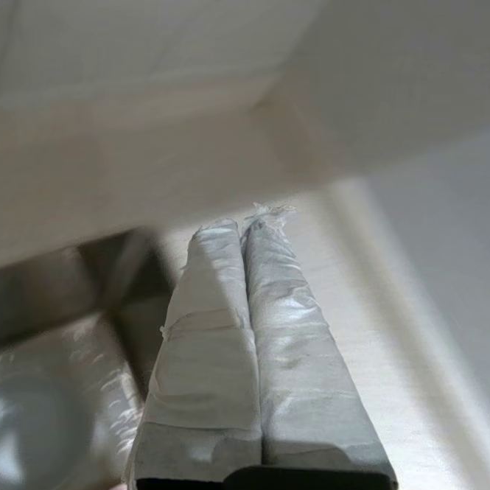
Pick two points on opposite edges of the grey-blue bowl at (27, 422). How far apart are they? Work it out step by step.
Actual size ≈ 13.2 cm
Opposite edges: (9, 376), (53, 489)
Size in pixels = sqrt((53 - 9)^2 + (489 - 376)^2) = 121 px
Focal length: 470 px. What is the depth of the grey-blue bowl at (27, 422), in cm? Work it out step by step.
Distance from the camera = focal length * actual size / size in pixels = 470 * 13.2 / 121 = 51.3 cm
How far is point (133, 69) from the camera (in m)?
0.363
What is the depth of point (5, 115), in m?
0.331
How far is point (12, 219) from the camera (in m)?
0.354
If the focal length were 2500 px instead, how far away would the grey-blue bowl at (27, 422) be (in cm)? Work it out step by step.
Distance from the camera = focal length * actual size / size in pixels = 2500 * 13.2 / 121 = 272.7 cm
